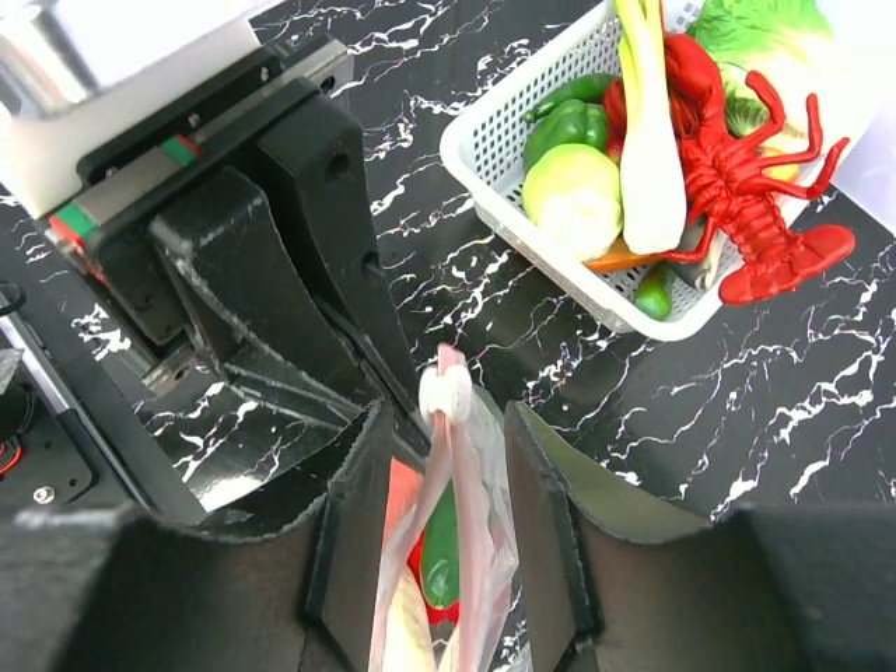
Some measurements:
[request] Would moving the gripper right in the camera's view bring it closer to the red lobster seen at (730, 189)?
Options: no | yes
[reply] yes
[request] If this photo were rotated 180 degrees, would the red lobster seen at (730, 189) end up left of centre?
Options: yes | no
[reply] yes
